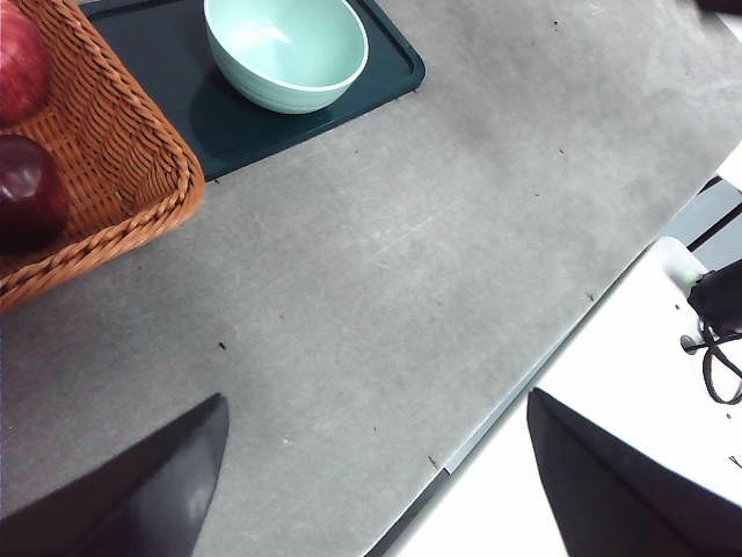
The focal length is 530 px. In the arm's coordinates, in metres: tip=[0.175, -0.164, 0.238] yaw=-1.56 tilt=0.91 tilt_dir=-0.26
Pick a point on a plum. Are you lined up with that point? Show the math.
Plum: at (29, 192)
Spot straight below the gripper: (259, 508)
Error right in the image ≈ -0.142 m
Error up in the image ≈ 0.140 m
Image right, in the arm's axes = (cos(yaw), sin(yaw)) = (cos(-1.56), sin(-1.56)) = (0.011, -1.000)
Image up, in the arm's axes = (-sin(yaw), cos(yaw)) = (1.000, 0.011)
Move = error right · image right + error up · image up = -0.142 · (0.011, -1.000) + 0.140 · (1.000, 0.011) = (0.138, 0.144) m
Goal = tip + move = (0.175, -0.164) + (0.138, 0.144) = (0.313, -0.020) m
Distance to move = √(0.138² + 0.144²) = 0.199 m
Lined up (within 0.02 m)? 0.199 ≥ 0.02, so no
